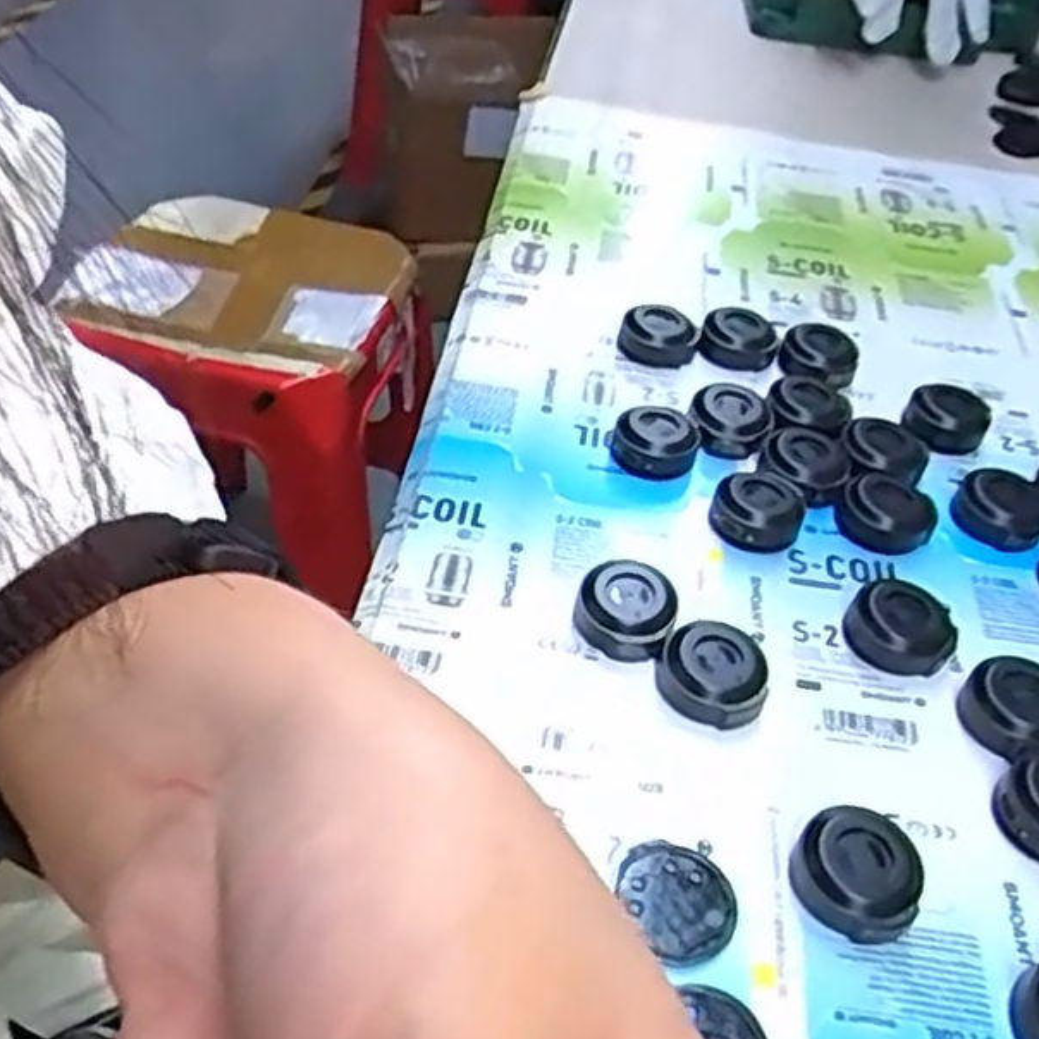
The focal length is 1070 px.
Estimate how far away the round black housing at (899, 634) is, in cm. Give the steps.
Edge pixels: (841, 629), (957, 629)
Physical span ≈ 3.5 cm
Apparent span = 957 − 841 = 116 px
Distance from the camera = focal length × physical span / apparent span = 1070 × 3.5 / 116 = 32.3 cm
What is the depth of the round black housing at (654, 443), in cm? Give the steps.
Edge pixels: (609, 442), (700, 442)
Physical span ≈ 3.2 cm
Apparent span = 700 − 609 = 91 px
Distance from the camera = focal length × physical span / apparent span = 1070 × 3.2 / 91 = 37.6 cm
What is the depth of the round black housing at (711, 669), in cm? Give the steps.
Edge pixels: (655, 675), (768, 675)
Physical span ≈ 3.2 cm
Apparent span = 768 − 655 = 113 px
Distance from the camera = focal length × physical span / apparent span = 1070 × 3.2 / 113 = 30.3 cm
